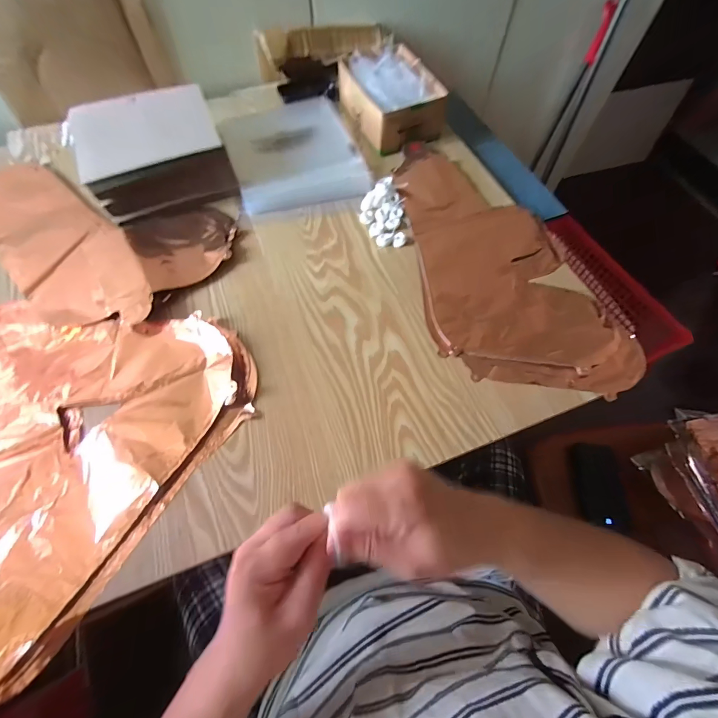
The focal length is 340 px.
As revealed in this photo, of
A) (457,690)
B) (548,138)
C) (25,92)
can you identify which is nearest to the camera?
(457,690)

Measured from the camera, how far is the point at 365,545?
0.216 metres

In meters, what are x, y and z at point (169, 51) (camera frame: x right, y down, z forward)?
(-0.345, -0.561, 0.628)

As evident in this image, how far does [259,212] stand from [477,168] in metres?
0.376

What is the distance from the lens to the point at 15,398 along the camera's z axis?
405 mm

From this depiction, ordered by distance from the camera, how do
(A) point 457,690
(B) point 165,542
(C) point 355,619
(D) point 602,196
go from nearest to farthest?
(A) point 457,690 < (B) point 165,542 < (C) point 355,619 < (D) point 602,196

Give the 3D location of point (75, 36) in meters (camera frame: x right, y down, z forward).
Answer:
(-0.462, -0.526, 0.561)

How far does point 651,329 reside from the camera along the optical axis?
2.614 feet

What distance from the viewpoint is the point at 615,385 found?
1.332 feet

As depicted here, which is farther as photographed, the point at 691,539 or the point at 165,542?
the point at 691,539

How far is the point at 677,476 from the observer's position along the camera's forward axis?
607 millimetres

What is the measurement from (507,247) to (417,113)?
0.917 feet

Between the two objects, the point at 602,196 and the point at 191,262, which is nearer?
the point at 191,262

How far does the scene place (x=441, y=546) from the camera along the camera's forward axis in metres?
0.214

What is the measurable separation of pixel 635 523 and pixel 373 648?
1.930 feet

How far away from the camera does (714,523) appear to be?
0.564 meters

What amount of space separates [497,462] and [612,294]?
0.591 metres

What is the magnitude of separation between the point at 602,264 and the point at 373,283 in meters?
0.722

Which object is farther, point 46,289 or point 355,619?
point 46,289

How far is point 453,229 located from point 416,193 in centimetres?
9.1

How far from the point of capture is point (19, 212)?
0.552 m

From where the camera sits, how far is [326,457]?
374 mm

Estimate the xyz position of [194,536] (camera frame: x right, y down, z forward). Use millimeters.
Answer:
(-163, 176, 341)
